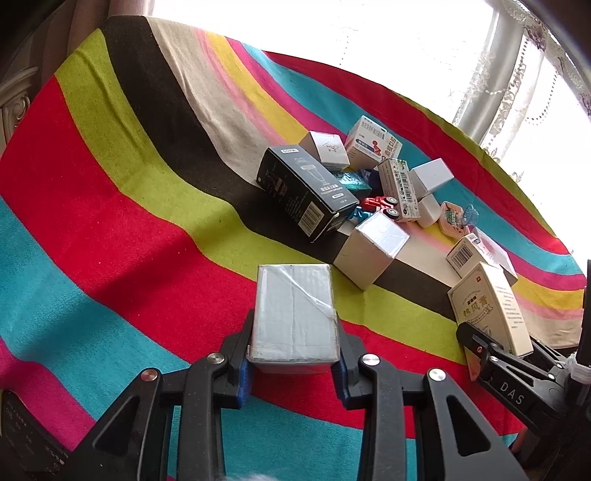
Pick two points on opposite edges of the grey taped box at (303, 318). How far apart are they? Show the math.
Physical size ≈ 3.5 cm
Opposite edges: (254, 318), (337, 318)
Size in the image = 337 - 254 = 83 px
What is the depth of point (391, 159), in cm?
22.8
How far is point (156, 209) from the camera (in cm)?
12.8
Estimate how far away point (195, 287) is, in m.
0.13
